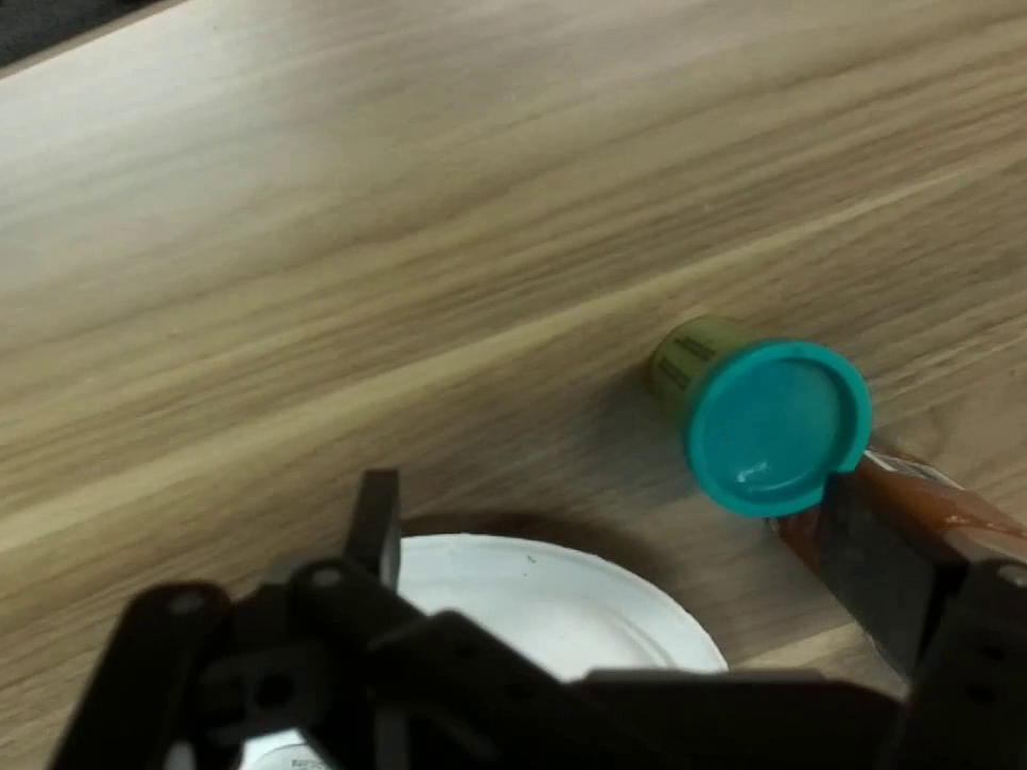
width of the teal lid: 0.05 m
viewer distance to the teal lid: 0.22 m
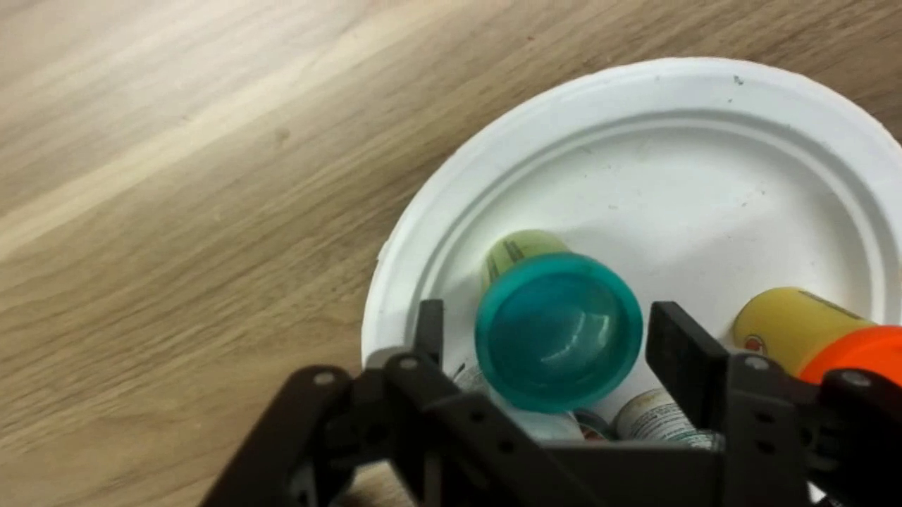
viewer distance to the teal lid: 0.16 m
